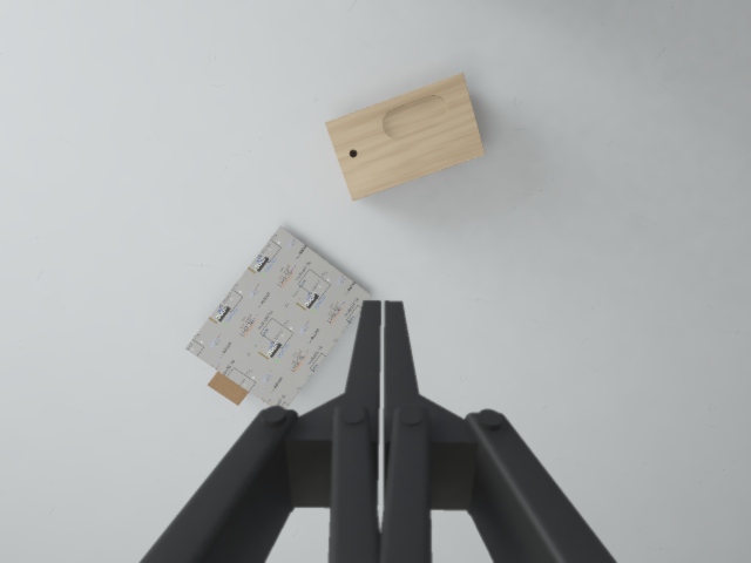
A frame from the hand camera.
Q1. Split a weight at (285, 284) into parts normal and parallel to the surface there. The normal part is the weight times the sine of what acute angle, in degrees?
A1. 77

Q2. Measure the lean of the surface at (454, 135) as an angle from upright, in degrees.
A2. 90

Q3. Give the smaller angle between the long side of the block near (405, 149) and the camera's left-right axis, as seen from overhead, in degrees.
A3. 19

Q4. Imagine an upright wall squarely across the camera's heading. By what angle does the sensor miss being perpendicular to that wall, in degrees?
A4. 14

